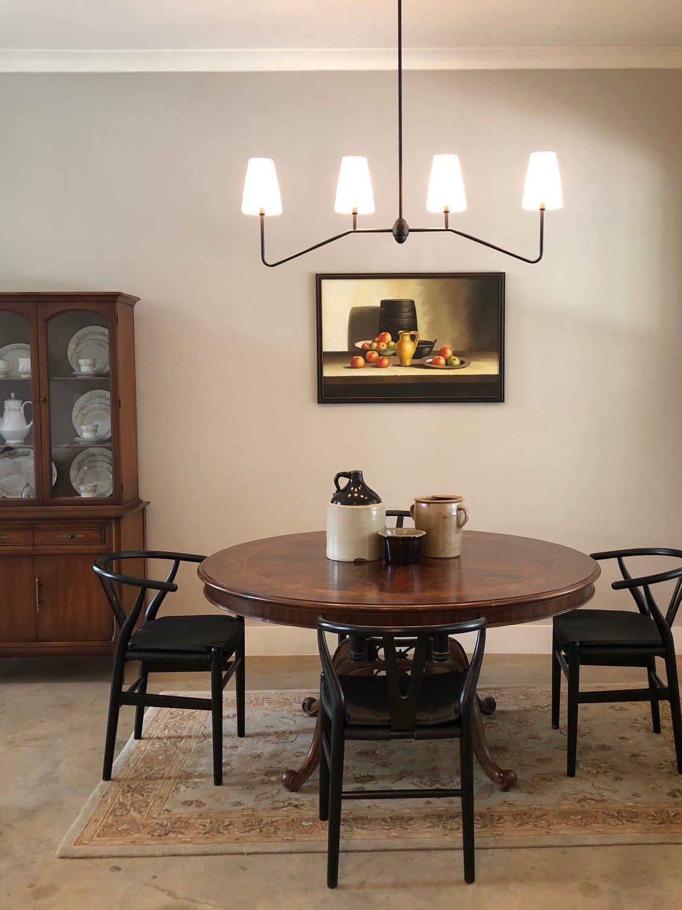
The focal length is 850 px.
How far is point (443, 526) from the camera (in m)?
2.94
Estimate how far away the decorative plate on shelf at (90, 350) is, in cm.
389.3
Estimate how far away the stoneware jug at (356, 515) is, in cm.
287.7
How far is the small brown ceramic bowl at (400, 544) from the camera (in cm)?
280.5
